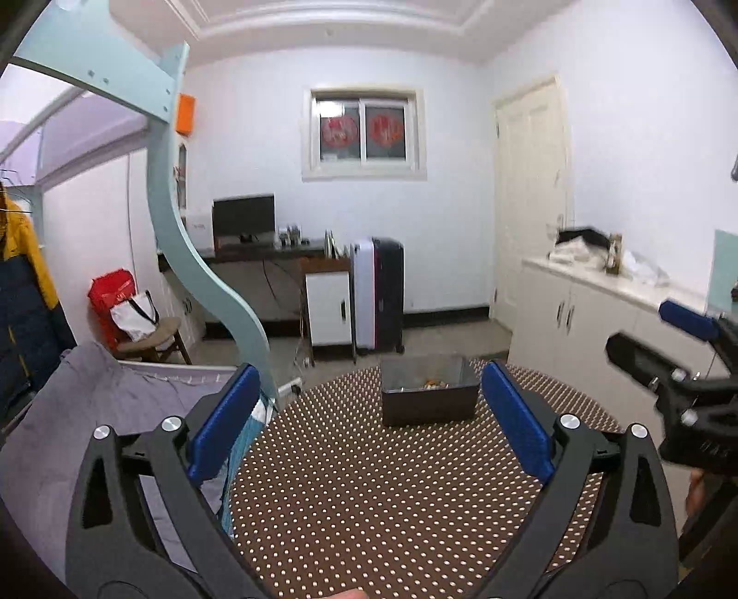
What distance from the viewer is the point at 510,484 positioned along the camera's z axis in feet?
0.804

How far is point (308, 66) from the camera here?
1837mm

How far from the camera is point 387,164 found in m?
2.220

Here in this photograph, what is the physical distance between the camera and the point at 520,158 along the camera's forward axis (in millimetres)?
1870

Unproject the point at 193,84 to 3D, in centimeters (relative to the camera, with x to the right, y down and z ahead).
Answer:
(-155.5, -176.6, 166.7)

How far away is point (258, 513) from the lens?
0.216 metres

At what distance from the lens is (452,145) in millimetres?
2190

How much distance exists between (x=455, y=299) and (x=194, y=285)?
7.232ft

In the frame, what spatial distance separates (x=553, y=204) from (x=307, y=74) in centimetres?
215.6

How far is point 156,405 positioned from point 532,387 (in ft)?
3.036

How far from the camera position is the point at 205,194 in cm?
194.0

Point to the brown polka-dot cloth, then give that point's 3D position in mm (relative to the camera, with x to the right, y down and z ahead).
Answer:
(369, 498), at (-1, 236, 252)

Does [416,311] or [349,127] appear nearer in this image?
[349,127]

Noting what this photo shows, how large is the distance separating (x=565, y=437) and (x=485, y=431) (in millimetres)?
345

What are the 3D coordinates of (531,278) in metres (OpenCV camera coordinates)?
(0.821, -0.038, 1.304)

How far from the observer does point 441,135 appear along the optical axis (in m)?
2.159

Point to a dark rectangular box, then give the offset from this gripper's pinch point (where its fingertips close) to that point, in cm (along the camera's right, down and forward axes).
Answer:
[428, 401], offset (7.9, 12.4, 23.2)

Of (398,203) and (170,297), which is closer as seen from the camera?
(170,297)

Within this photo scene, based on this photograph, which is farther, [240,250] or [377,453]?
[240,250]
